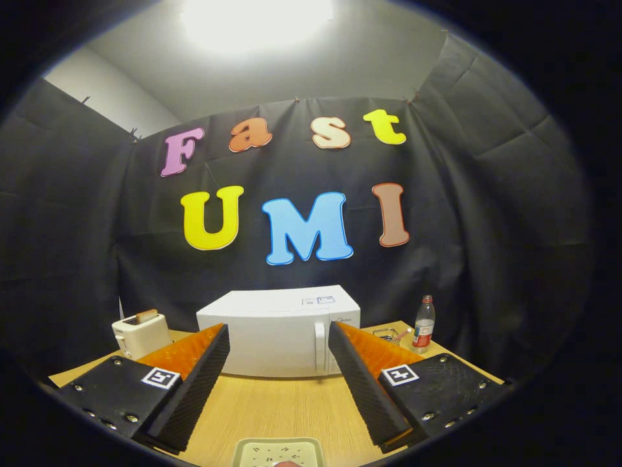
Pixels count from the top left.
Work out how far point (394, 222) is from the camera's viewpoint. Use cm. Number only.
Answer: 83.1
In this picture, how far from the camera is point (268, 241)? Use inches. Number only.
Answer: 33.1
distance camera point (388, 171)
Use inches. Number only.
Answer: 34.3
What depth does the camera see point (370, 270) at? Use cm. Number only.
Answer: 81.0
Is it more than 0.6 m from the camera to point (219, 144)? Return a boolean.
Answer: True
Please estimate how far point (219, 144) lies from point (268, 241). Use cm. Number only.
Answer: 64.2
